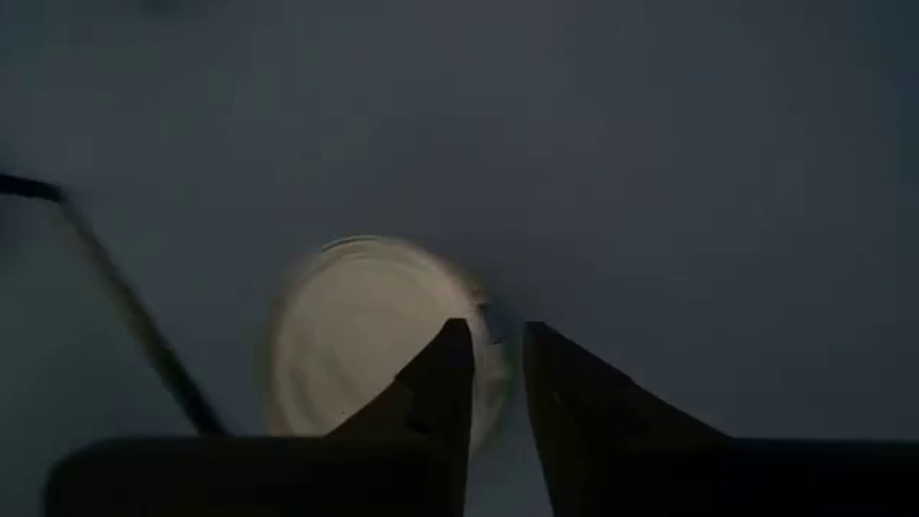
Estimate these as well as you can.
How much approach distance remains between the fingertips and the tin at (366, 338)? Around 1.2 in forward.
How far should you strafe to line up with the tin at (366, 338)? Should be 1.6 in left.
